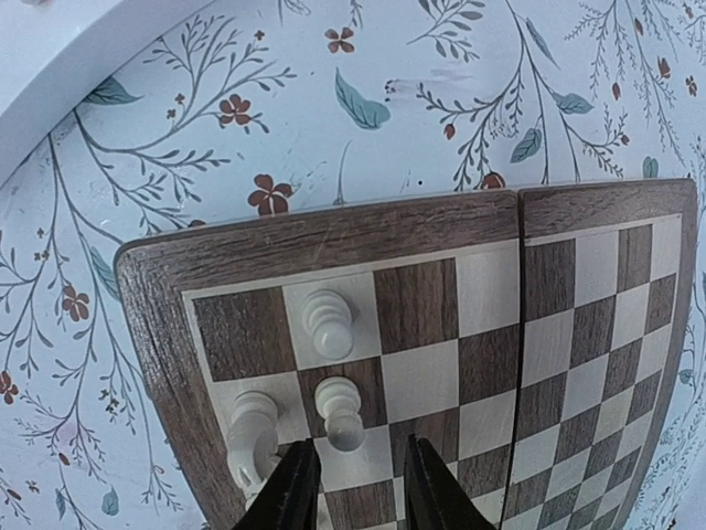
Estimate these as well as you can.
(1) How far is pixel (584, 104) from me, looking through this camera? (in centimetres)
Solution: 16 centimetres
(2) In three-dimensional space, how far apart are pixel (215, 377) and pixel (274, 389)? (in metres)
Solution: 0.02 metres
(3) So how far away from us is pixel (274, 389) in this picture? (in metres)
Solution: 0.12 metres
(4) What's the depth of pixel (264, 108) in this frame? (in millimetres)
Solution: 131 millimetres
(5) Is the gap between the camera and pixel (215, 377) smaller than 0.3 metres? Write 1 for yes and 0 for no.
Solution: 1
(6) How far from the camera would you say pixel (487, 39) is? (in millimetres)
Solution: 141 millimetres
